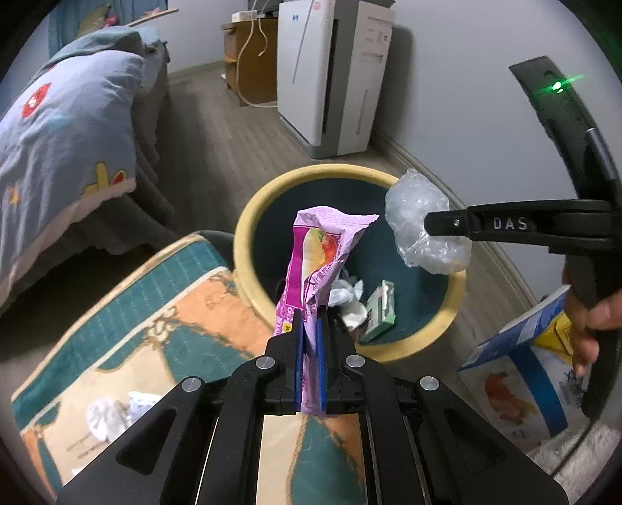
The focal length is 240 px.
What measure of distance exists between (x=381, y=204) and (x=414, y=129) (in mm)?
516

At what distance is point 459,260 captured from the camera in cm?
16.2

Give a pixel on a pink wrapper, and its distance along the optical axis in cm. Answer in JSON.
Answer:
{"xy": [319, 264], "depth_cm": 11.2}

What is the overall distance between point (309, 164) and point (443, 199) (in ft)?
2.134

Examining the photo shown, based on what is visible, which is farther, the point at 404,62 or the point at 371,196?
the point at 404,62

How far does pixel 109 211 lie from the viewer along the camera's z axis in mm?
309

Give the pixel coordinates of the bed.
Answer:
(58,155)

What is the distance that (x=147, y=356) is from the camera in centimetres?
18.5

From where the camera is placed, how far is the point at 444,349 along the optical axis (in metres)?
0.436

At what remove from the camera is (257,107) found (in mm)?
1042

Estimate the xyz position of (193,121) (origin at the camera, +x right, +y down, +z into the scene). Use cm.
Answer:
(-59.8, -68.7, 95.9)

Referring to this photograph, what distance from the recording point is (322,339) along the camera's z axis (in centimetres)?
8.7

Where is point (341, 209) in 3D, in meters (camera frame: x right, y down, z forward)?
(0.045, -0.073, 0.358)

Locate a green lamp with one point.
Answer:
(558,86)

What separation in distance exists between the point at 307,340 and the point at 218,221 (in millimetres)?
565

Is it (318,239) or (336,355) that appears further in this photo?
(318,239)

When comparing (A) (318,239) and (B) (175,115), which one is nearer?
(A) (318,239)

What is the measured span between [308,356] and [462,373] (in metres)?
0.480

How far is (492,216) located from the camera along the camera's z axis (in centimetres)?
9.2

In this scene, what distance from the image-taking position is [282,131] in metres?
0.885
